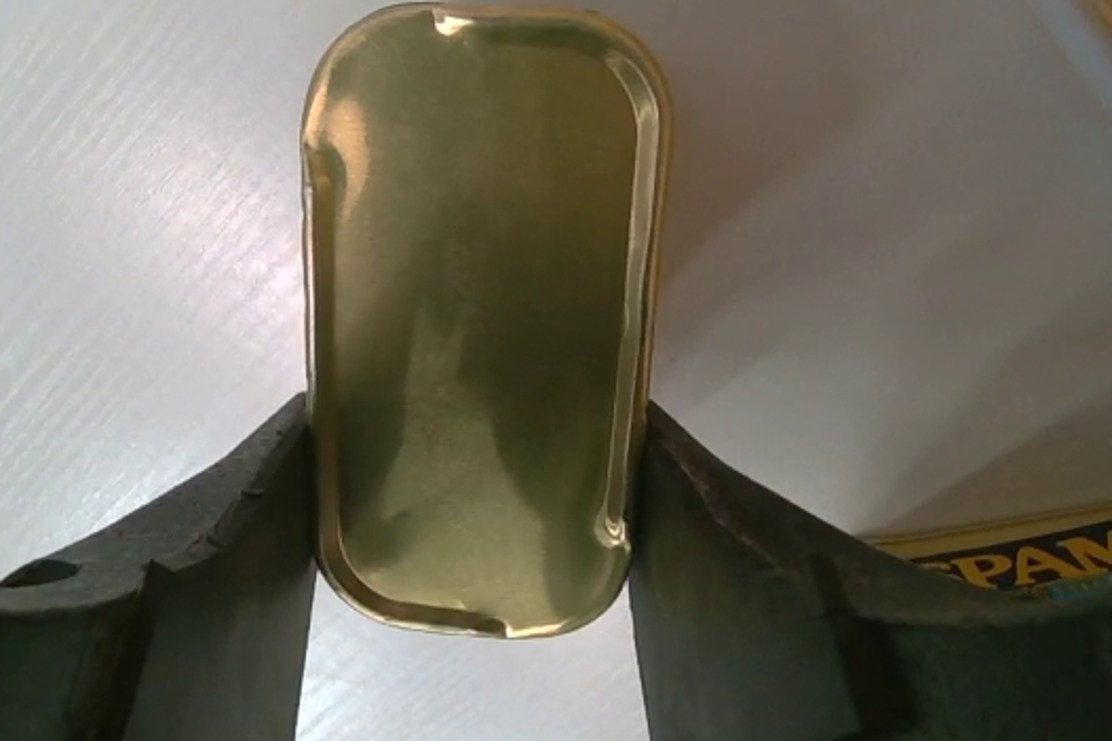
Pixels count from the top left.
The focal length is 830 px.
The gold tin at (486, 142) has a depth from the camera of 11.2cm.
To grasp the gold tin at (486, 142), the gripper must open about 4.9cm.
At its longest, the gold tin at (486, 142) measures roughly 9.2cm.
